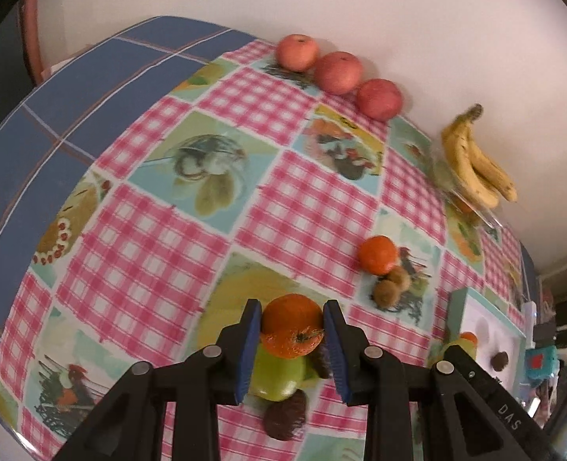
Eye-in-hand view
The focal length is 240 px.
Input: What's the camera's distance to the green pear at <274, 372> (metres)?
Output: 0.141 metres
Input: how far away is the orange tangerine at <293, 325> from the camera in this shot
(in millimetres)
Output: 111 millimetres
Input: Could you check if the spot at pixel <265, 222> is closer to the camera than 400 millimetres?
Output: yes
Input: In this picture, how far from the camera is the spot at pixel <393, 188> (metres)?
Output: 0.286 metres
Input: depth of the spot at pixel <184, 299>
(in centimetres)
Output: 17.0 centimetres
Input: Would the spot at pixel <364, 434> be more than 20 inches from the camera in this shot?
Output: no
